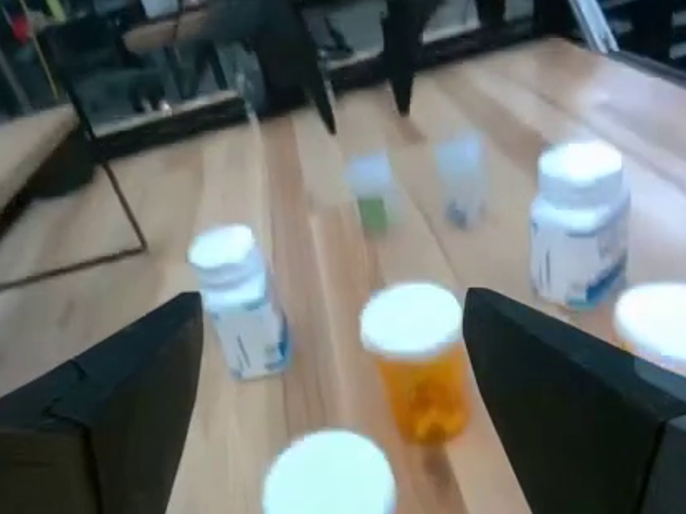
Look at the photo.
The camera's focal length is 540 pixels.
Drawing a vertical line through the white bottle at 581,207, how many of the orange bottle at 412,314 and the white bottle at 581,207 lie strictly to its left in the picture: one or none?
one
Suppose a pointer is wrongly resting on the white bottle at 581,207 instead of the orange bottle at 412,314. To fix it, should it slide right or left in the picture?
left
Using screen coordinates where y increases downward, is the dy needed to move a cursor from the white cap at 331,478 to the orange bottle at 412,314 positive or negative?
negative
